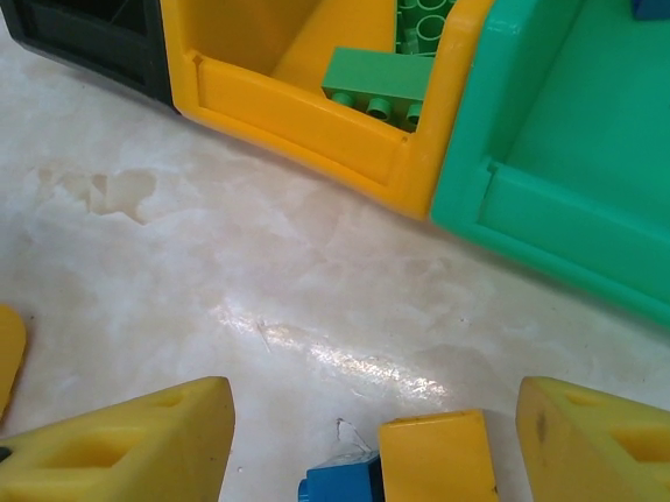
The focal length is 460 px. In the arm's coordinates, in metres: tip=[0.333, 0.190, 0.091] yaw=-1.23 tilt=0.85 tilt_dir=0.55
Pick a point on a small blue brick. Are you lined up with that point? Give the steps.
Small blue brick: at (347, 478)
Where the gripper would land if lowered vertically: (425, 403)
Error right in the image ≈ -0.020 m
Error up in the image ≈ -0.020 m
Image right, in the arm's axes = (cos(yaw), sin(yaw)) = (cos(-1.23), sin(-1.23)) = (0.334, -0.942)
Image up, in the arm's axes = (-sin(yaw), cos(yaw)) = (0.942, 0.334)
Move = error right × image right + error up × image up = -0.020 × (0.334, -0.942) + (-0.020) × (0.942, 0.334) = (-0.026, 0.012) m
New position = tip + move = (0.333, 0.190) + (-0.026, 0.012) = (0.307, 0.202) m
Distance to move = √((-0.026)² + 0.012²) = 0.029 m
Lined up (within 0.02 m)? 0.029 ≥ 0.02, so no
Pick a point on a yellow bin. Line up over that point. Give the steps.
Yellow bin: at (258, 13)
Where the gripper would land if lowered vertically: (425, 403)
Error right in the image ≈ -0.062 m
Error up in the image ≈ 0.161 m
Image right, in the arm's axes = (cos(yaw), sin(yaw)) = (cos(-1.23), sin(-1.23)) = (0.334, -0.942)
Image up, in the arm's axes = (-sin(yaw), cos(yaw)) = (0.942, 0.334)
Move = error right × image right + error up × image up = -0.062 × (0.334, -0.942) + 0.161 × (0.942, 0.334) = (0.131, 0.112) m
New position = tip + move = (0.333, 0.190) + (0.131, 0.112) = (0.464, 0.302) m
Distance to move = √(0.131² + 0.112²) = 0.172 m
Lined up to begin with (within 0.02 m)? 0.172 ≥ 0.02, so no
